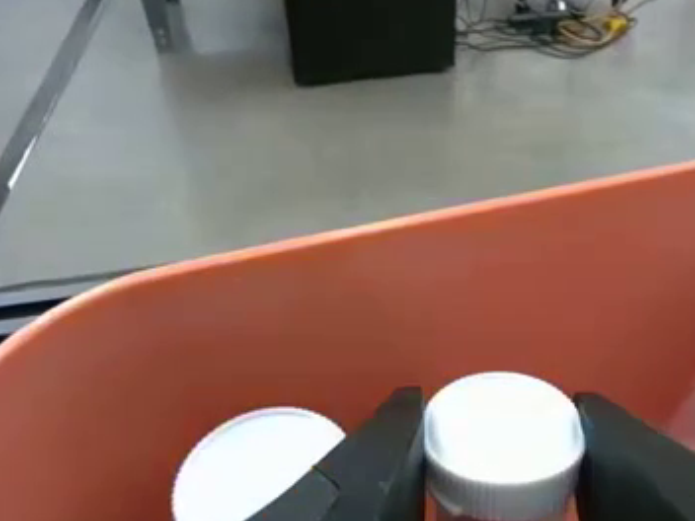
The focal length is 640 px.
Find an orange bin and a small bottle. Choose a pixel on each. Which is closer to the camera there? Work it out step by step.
Orange bin: at (579, 283), depth ≈ 12.8 cm
Small bottle: at (504, 441), depth ≈ 9.8 cm
Depths: 9.8 < 12.8
Closer to the camera: small bottle
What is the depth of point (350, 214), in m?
1.659
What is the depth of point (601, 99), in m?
2.189
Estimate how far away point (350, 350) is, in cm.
11.6
